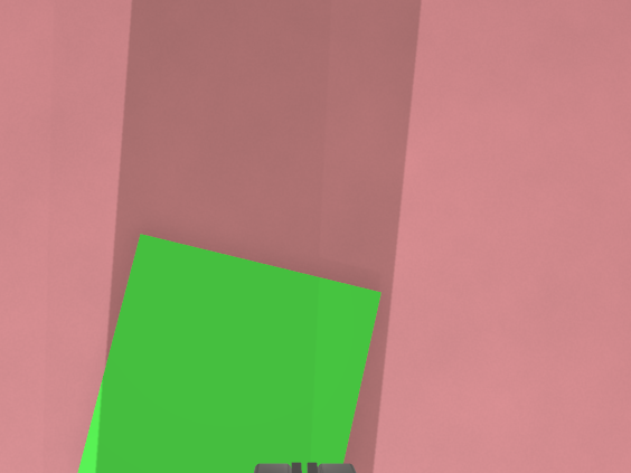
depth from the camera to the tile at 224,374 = 20.4 cm
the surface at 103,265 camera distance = 20.5 cm
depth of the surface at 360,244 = 21.5 cm
